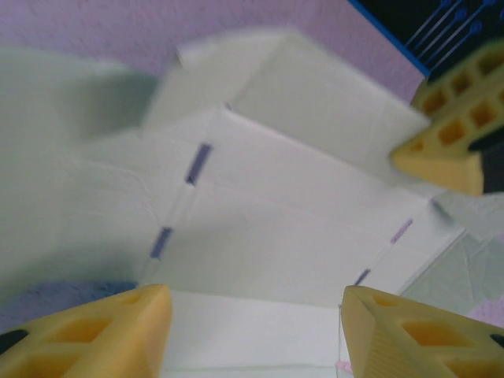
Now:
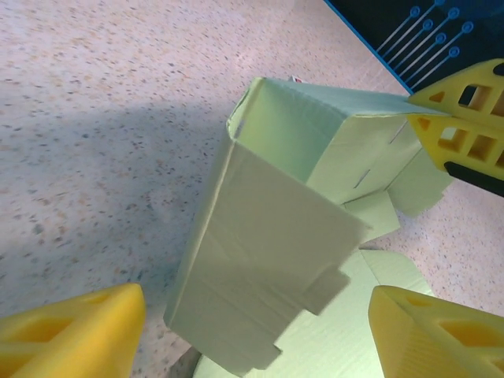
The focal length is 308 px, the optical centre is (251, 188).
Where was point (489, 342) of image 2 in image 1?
on the gripper
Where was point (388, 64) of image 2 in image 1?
[418, 58]
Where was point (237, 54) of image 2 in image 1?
hidden
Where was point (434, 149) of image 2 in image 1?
moved
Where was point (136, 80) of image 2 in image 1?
hidden
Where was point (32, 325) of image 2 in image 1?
on the gripper
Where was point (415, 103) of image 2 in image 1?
moved
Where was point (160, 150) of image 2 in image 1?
hidden
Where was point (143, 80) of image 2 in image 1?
hidden
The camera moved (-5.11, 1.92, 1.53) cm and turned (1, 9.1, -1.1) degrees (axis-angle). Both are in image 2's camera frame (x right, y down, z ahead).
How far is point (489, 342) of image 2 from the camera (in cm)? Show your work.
In image 1: it moves with the camera, so can't triangulate
Depth by eye ≈ 6.5 cm
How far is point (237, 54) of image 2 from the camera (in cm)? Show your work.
In image 1: hidden, so can't triangulate
Depth by eye ≈ 32.3 cm
